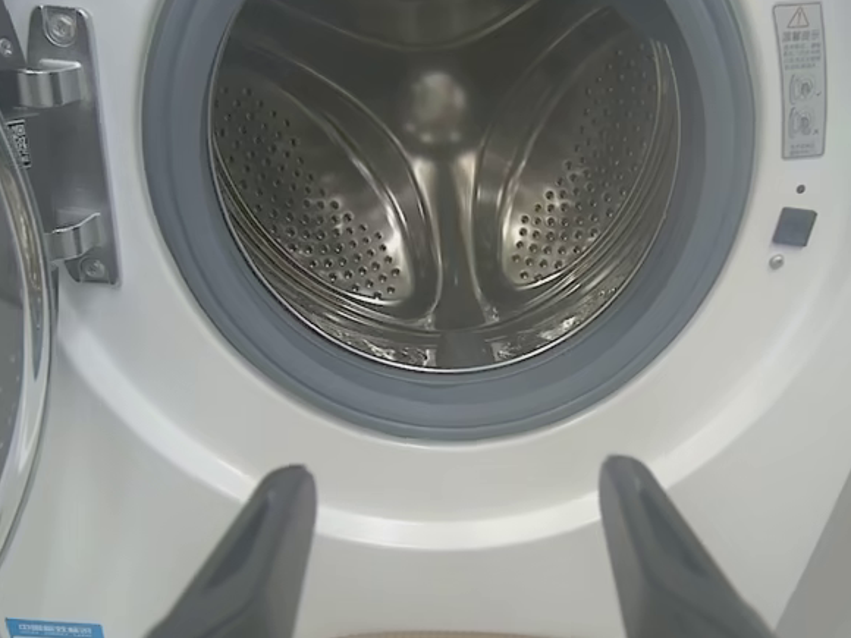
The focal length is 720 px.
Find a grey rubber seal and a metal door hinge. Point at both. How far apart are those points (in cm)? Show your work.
Grey rubber seal: at (440, 407), depth ≈ 46.5 cm
Metal door hinge: at (49, 106), depth ≈ 32.8 cm
Difference across the image ≈ 23.2 cm
Depth difference = 46.5 - 32.8 = 13.7 cm
Straight-line distance = sqrt(difference across the image^2 + depth difference^2) = sqrt(23.2^2 + 13.7^2) = 26.9 cm
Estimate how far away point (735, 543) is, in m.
0.510
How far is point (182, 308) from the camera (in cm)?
41.1
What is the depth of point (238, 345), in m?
0.424
